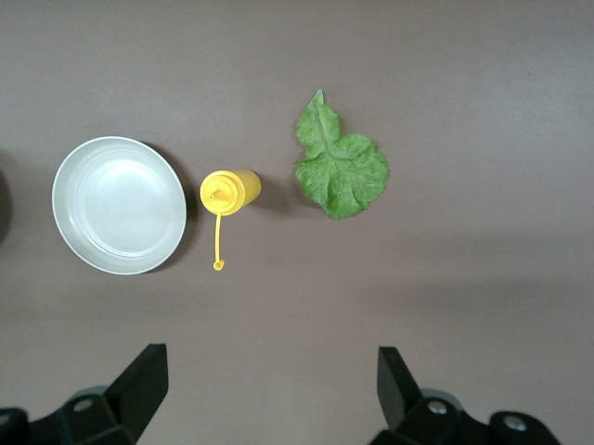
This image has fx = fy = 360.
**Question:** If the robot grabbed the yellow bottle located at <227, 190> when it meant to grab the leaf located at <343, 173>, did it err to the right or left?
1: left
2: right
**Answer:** 1

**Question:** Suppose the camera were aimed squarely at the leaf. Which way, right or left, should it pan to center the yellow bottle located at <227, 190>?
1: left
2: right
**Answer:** 1

